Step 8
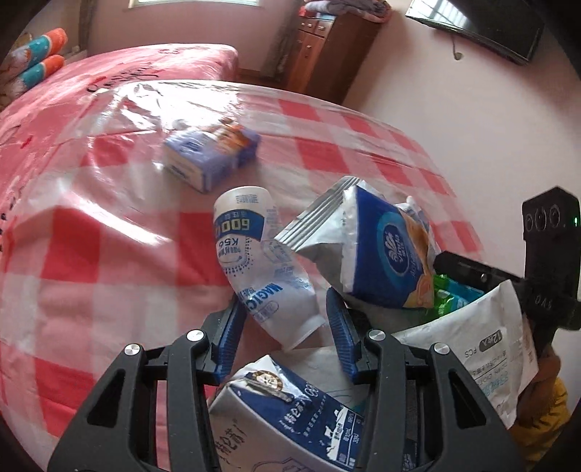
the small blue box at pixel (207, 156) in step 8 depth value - 14.5 centimeters
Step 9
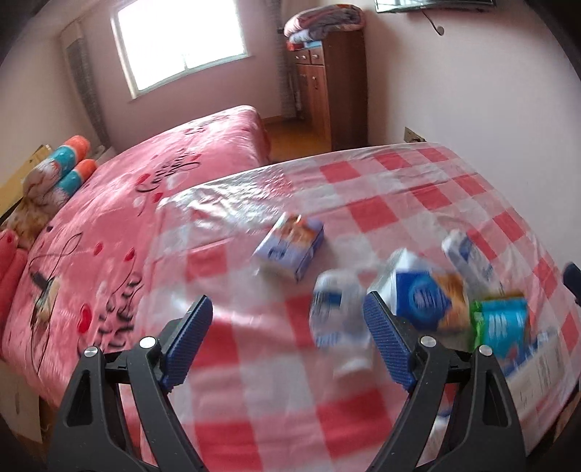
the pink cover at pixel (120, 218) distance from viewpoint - 60.2 centimeters
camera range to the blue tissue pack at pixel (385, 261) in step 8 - 9.2 centimeters
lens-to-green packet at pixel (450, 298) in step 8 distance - 11.8 centimeters
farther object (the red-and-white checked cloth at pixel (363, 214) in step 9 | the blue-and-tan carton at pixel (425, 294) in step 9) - The red-and-white checked cloth
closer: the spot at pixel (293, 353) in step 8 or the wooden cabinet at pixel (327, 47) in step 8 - The spot at pixel (293, 353) in step 8
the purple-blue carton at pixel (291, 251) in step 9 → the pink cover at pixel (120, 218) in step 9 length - 68.7 centimeters
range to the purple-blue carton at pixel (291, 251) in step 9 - 23.2 centimeters
